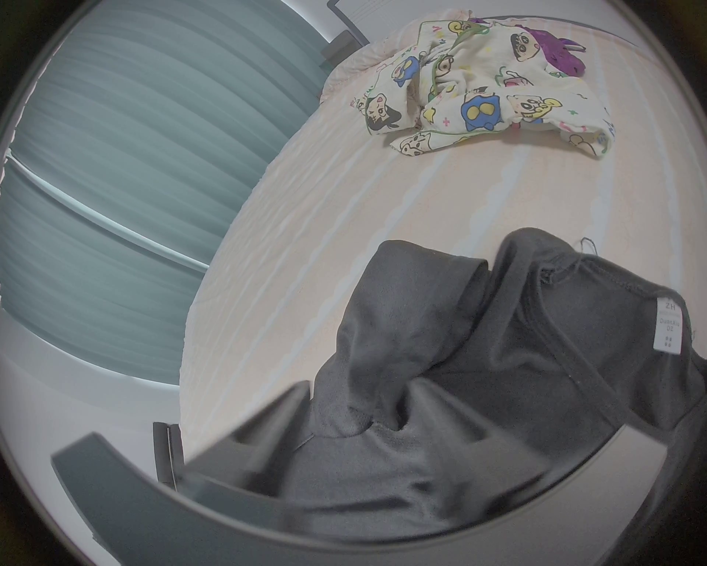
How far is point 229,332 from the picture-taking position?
1.167 feet

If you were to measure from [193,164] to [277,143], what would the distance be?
54.5 cm

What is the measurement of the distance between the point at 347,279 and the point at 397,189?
0.110m

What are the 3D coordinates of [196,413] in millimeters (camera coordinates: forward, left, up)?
(390, 457, -382)

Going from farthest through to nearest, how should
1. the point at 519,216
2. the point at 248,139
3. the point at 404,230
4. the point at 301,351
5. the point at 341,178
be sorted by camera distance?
the point at 248,139 > the point at 341,178 > the point at 301,351 > the point at 404,230 > the point at 519,216

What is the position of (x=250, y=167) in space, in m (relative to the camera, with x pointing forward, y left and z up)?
(1.026, 0.657, 0.744)

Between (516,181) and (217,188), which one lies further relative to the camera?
(217,188)

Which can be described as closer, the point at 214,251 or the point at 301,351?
the point at 301,351

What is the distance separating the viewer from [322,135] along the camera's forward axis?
452 millimetres

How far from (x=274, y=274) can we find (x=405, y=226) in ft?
0.745

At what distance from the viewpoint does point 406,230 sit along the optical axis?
6.50 inches

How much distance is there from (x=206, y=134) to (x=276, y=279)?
1.242 meters

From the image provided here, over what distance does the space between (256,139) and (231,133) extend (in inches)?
6.39

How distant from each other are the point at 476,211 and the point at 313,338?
18.9 centimetres

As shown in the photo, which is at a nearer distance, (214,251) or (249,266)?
(249,266)

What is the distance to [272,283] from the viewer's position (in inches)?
11.60

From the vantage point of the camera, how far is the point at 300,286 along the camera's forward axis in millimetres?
239

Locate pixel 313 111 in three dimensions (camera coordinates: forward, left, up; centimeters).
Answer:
(100.7, 26.5, 116.0)

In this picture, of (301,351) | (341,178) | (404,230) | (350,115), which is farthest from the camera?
(350,115)

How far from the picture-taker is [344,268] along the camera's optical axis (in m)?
0.198

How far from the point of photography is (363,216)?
20.9 cm

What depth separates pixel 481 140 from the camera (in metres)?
0.141

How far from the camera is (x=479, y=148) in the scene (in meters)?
0.140
